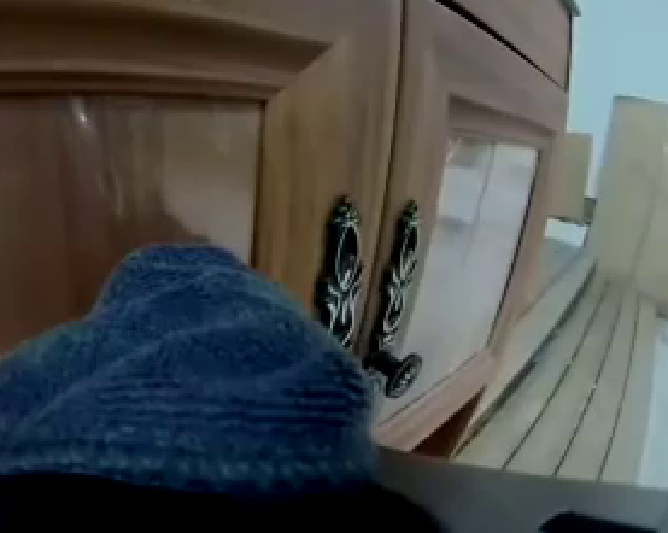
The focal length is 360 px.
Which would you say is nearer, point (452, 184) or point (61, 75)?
point (61, 75)

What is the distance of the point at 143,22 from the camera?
0.059 metres

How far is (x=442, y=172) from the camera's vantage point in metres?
0.175

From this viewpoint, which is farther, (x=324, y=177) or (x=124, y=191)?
(x=324, y=177)

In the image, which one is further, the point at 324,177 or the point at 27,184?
the point at 324,177

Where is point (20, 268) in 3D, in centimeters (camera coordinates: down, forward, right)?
(0.2, 6.2, -6.9)

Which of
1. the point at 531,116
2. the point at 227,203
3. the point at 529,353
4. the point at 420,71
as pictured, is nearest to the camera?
the point at 227,203

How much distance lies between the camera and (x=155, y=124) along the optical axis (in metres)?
0.075

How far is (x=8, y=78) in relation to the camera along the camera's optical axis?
1.80 inches

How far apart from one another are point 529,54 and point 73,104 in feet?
0.854

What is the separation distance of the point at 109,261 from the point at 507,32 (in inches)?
8.89

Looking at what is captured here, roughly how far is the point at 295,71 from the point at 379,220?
0.213ft

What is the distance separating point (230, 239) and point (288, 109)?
4.1cm

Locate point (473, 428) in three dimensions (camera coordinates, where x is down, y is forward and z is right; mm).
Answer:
(312, 717, 285)

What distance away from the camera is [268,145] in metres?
0.098

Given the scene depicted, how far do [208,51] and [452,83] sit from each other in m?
0.114

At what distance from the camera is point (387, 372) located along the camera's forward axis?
0.164 m

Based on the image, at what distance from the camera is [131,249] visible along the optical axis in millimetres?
81

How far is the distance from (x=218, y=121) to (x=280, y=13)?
0.108 ft

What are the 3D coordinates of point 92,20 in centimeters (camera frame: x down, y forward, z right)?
(-4.9, 5.1, -4.4)

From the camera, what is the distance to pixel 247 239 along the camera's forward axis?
0.107 m

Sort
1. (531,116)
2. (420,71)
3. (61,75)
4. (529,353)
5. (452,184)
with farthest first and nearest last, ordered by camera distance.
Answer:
(529,353) → (531,116) → (452,184) → (420,71) → (61,75)

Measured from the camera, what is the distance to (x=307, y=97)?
0.324ft
